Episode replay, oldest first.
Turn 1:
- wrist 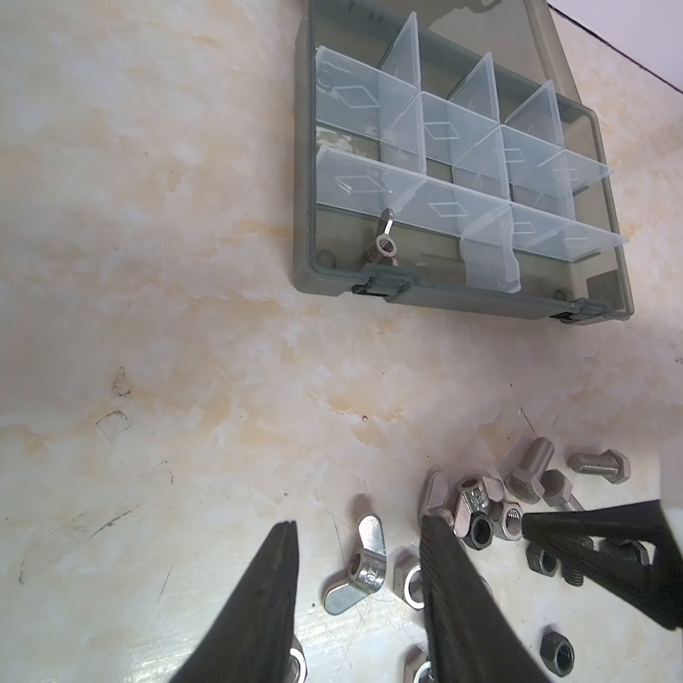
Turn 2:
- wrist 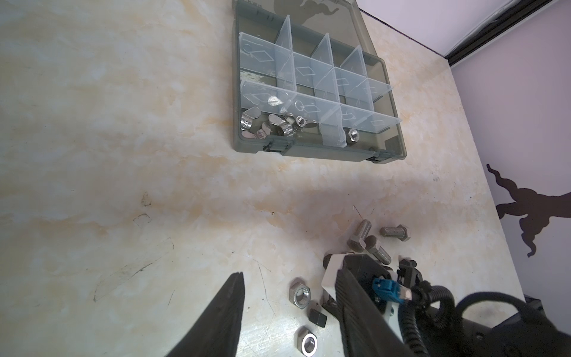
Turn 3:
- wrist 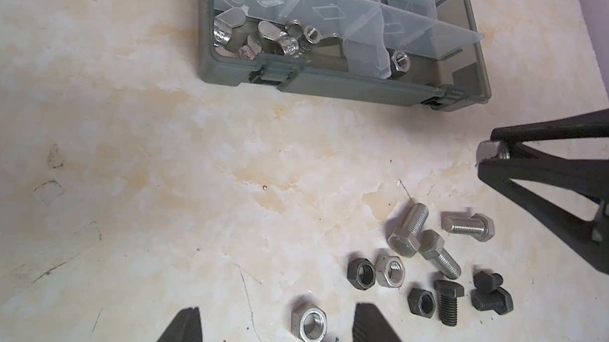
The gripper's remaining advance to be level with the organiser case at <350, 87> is 20cm.
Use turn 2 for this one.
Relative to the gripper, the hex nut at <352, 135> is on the right.
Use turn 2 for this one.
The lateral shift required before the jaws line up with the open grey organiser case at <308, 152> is 3cm right.
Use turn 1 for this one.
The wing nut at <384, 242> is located 21cm from the end effector's fingertips.
